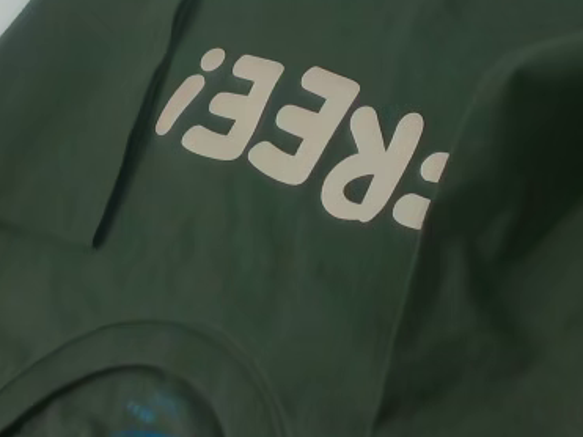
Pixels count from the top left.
Which is more close to camera, point x=442, y=318 or point x=212, y=62? Reply in plain English.
Answer:
Point x=442, y=318 sits closer.
distance from point x=321, y=62 to point x=401, y=55? I need it in cm. Reply in plain English.
Answer:
approx 3.9 cm
Point x=407, y=367 and point x=401, y=55: which is further from the camera? Reply in plain English.
Answer:
That's point x=401, y=55.
